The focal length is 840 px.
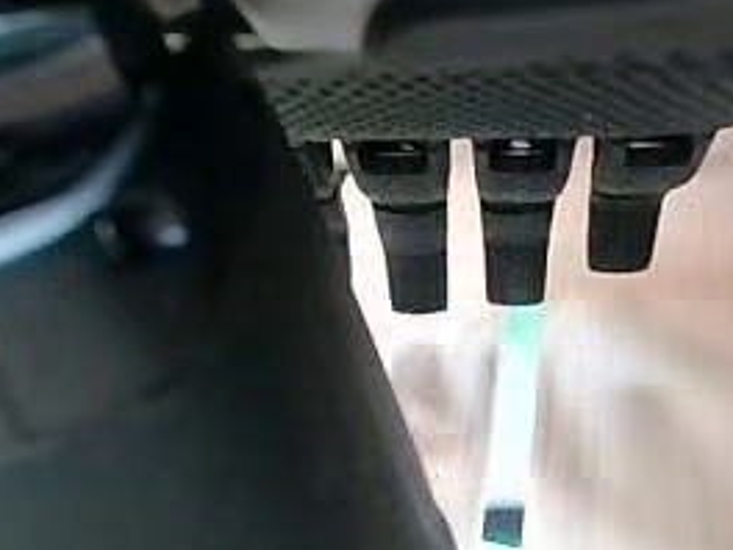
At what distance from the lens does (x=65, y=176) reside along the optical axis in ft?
0.17

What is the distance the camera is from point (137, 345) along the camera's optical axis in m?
0.05

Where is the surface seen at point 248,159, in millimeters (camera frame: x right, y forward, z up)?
(-8, 57, 8)

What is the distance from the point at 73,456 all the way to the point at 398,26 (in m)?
0.04

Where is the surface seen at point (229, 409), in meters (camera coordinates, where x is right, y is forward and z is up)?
(-0.009, 0.055, -0.009)

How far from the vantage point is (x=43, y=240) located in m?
0.05

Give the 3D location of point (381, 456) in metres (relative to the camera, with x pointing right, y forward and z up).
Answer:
(0.001, 0.065, -0.014)

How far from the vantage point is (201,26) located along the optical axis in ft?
0.19

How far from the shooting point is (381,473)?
0.213 ft

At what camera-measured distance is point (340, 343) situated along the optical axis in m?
0.06

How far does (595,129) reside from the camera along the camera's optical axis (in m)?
0.09

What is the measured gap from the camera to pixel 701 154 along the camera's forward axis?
129 millimetres

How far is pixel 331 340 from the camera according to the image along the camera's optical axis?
0.201 ft

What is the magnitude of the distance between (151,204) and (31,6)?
0.01 meters

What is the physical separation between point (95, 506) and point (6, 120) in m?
0.03
